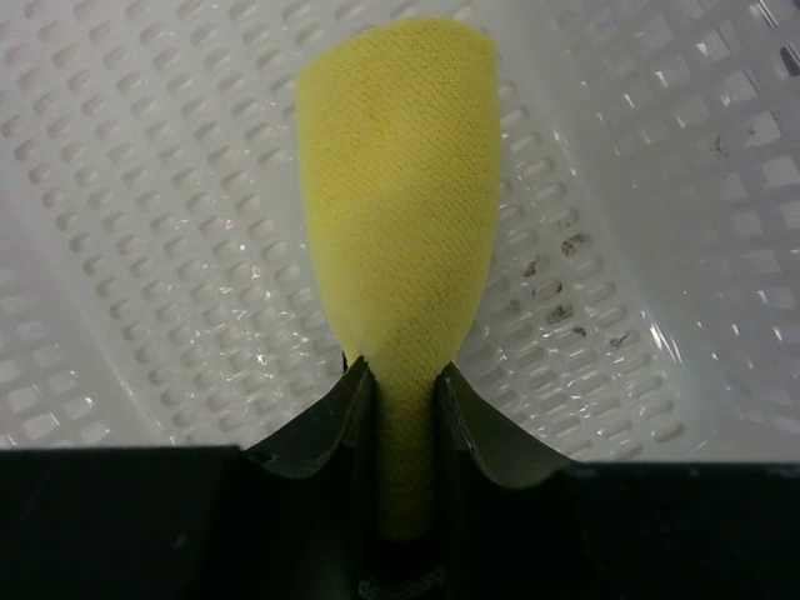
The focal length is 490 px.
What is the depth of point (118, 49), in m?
0.172
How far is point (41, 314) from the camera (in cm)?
17.5
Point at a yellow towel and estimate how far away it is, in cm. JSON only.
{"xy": [398, 111], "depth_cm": 12.2}
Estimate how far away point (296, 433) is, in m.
0.087
